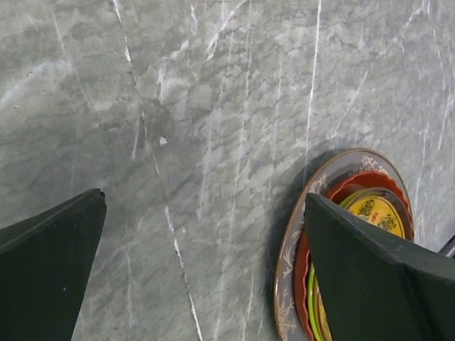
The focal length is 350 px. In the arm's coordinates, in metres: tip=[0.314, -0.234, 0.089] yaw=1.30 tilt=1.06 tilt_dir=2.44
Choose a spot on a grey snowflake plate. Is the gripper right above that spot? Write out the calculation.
Grey snowflake plate: pixel (349, 162)
Spot straight below the gripper: (132, 190)
Gap right in the image ≈ 0.190 m
Gap up in the image ≈ 0.021 m
Image right, in the arm's axes = (cos(yaw), sin(yaw)) = (cos(1.30), sin(1.30)) = (0.267, 0.964)
Image up, in the arm's axes = (-sin(yaw), cos(yaw)) = (-0.964, 0.267)
Move = gap right × image right + gap up × image up = 0.190 × (0.267, 0.964) + 0.021 × (-0.964, 0.267) = (0.030, 0.189) m
Target = tip + move = (0.314, -0.234) + (0.030, 0.189) = (0.344, -0.045) m
Distance to move = √(0.030² + 0.189²) = 0.191 m
Lined up (within 0.02 m)? 0.191 ≥ 0.02, so no
